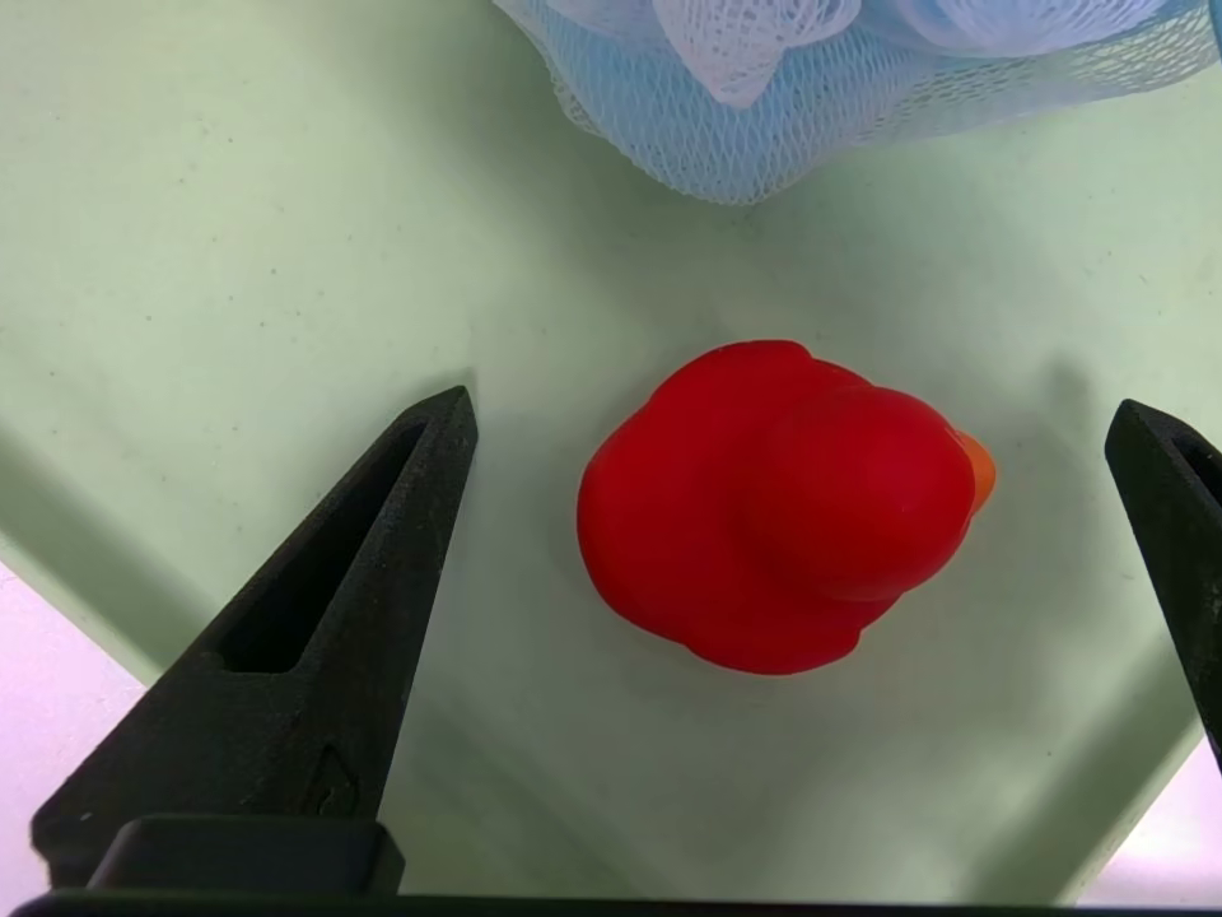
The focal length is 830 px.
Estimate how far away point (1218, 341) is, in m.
0.145
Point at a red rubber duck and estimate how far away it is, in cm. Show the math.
Position in the image: (777, 503)
Endpoints: (615, 431), (921, 583)
Span in pixels = sqrt((921 - 615)^2 + (583 - 431)^2) = 342 px
Physical span: about 4.5 cm
Depth = focal length * physical span / span in pixels = 830 * 4.5 / 342 = 10.9 cm
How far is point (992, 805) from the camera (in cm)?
13.4
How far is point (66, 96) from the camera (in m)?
0.122
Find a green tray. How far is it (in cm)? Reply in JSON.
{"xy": [152, 255], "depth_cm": 12.2}
